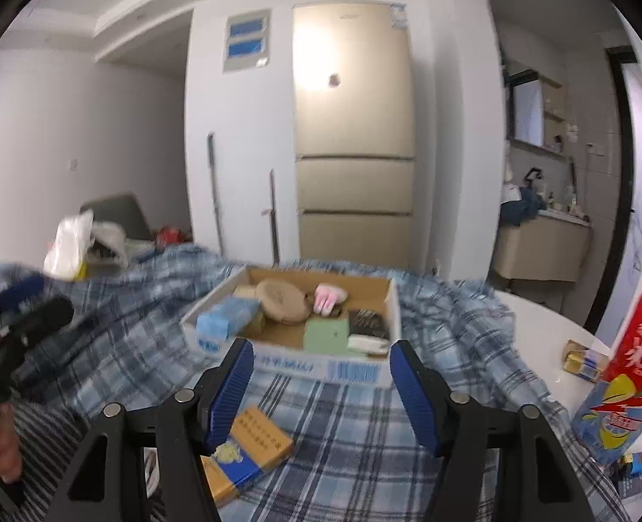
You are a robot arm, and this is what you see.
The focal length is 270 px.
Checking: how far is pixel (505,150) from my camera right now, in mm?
About 1014 millimetres.
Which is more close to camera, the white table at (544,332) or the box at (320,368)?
The box.
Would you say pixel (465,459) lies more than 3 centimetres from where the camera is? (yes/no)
Yes.
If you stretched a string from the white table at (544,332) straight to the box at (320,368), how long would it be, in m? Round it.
About 0.36 metres.
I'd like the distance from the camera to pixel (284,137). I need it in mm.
About 1555 millimetres.
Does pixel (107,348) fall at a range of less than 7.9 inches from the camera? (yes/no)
No.
